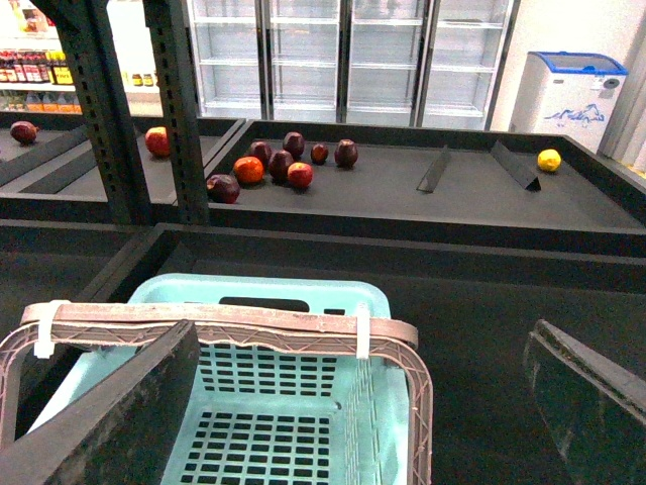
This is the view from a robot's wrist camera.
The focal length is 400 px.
Which is more close to camera, point (258, 198) or point (92, 111)? -> point (92, 111)
How much is the distance from point (180, 250) to point (279, 382)? -> 41.7 cm
From this vantage point, how far off is point (249, 427)? -> 50.9 cm
What's the distance to point (180, 250) from the camera position? -> 81.7 cm
